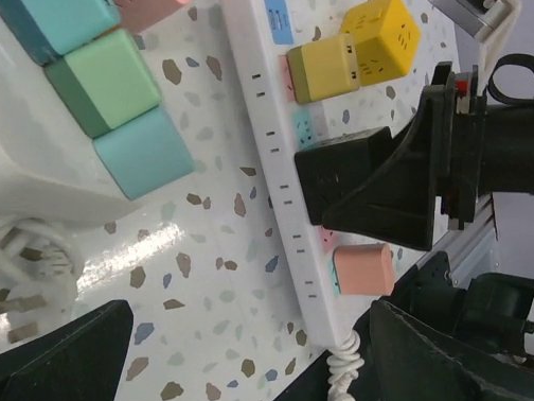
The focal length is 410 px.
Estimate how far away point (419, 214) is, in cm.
26.8
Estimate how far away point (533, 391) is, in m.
0.071
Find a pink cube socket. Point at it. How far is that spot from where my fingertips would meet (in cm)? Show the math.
Where the fingertips would meet: at (248, 308), depth ≈ 14.8 cm
Pink cube socket: at (365, 268), depth ≈ 34.4 cm
Forward = object depth − fingertip depth = 34.4 − 14.8 = 19.6 cm
Right of the fingertips ≈ 8.6 cm
Down from the fingertips ≈ 0.0 cm
Distance = √(forward² + right² + down²) = √(19.6² + 8.6² + 0.0²) = 21.4 cm
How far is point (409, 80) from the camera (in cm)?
53.3
